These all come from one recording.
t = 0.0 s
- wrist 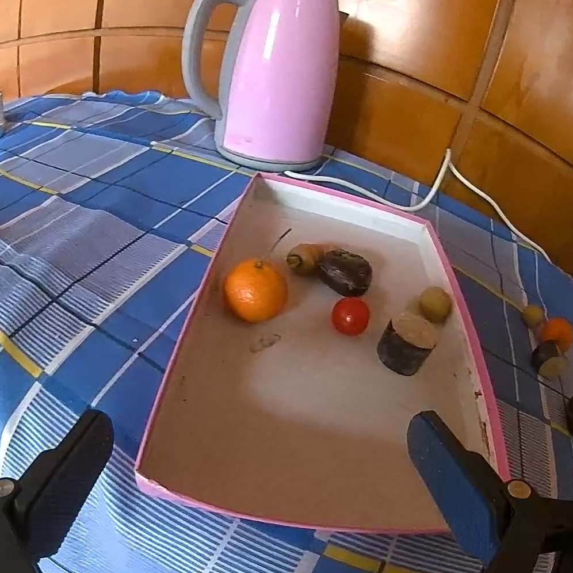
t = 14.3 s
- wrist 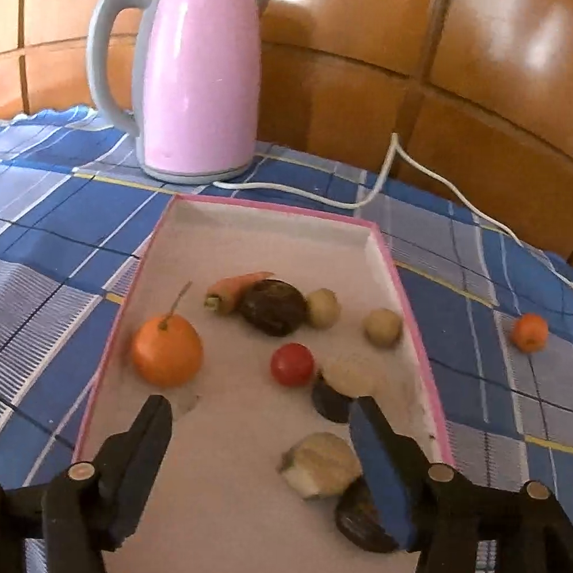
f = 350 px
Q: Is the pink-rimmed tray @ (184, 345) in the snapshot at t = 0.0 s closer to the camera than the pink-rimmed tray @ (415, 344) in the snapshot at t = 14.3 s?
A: yes
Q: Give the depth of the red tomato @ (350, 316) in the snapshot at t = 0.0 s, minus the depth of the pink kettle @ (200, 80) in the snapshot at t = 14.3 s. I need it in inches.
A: -3 inches
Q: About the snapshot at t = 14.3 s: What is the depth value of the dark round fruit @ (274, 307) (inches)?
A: 9 inches
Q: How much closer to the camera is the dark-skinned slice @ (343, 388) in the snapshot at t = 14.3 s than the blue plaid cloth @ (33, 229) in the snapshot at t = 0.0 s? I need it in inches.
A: 3 inches
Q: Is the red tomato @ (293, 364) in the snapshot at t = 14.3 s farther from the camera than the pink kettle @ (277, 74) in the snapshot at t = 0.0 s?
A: no
